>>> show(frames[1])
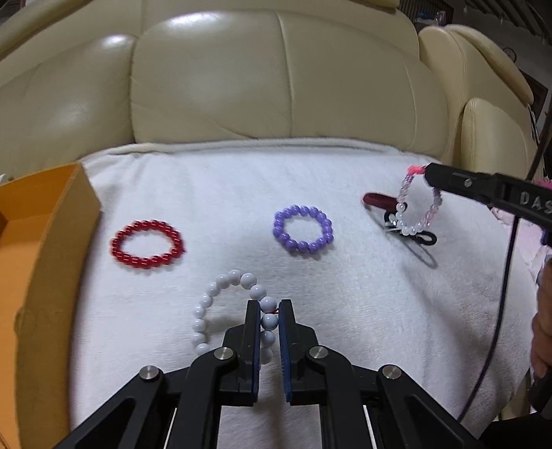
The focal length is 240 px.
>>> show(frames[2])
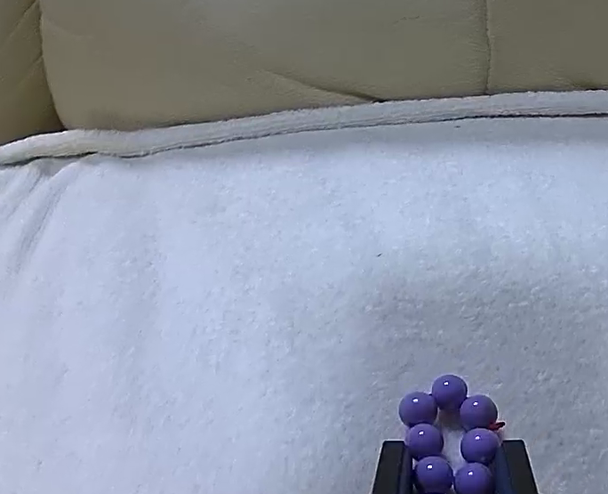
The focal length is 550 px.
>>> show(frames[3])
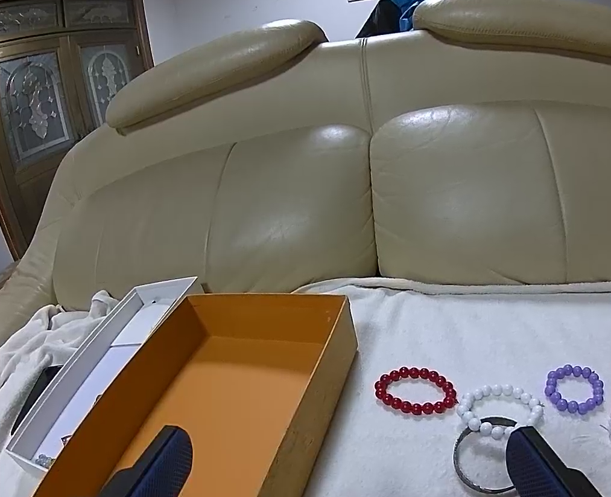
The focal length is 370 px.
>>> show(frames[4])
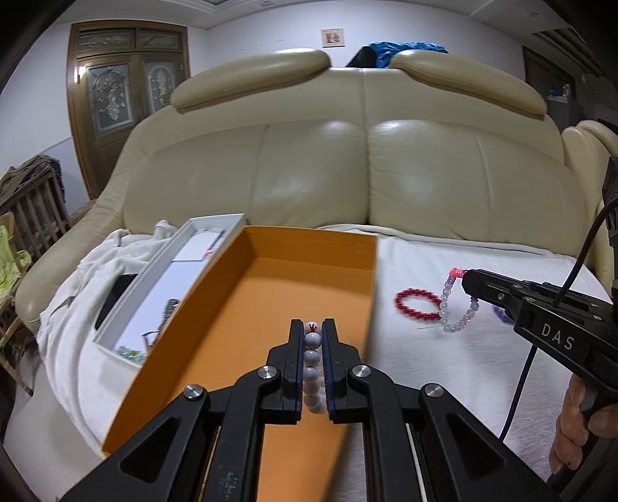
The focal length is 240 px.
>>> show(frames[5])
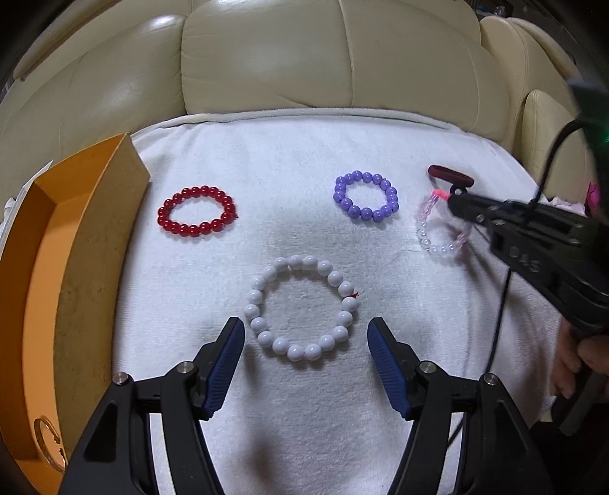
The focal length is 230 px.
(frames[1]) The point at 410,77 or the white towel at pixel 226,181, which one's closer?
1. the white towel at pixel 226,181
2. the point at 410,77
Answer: 1
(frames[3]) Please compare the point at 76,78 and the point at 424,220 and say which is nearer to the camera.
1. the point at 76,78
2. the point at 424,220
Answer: 2
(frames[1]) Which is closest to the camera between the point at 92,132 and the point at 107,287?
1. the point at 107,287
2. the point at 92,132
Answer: 1
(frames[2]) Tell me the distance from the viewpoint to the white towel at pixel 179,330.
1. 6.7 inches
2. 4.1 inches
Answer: 1
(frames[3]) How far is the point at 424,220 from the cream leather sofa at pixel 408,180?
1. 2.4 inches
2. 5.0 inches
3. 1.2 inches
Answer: 1
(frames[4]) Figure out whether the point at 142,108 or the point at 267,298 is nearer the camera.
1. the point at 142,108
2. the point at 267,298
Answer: 2
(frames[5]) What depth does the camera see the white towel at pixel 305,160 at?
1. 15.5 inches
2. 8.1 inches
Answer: 2
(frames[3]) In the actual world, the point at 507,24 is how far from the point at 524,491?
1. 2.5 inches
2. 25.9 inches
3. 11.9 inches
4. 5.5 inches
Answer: 2
